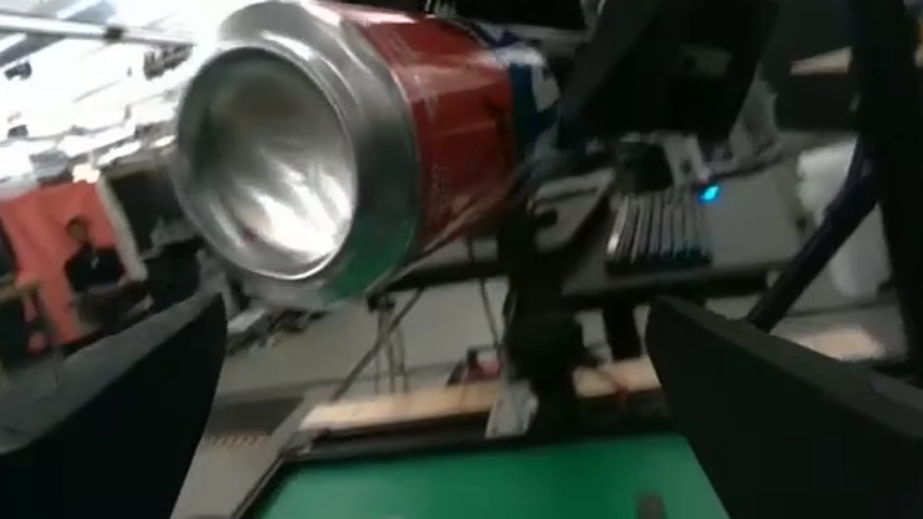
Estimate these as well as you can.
Operator: Can you estimate how wide the can at pixel (366, 114) actually is (inches)?
Robot: 3.2in
Operator: How far is the can at pixel (366, 114) from where the picture was taken (inches)?
Robot: 4.1in
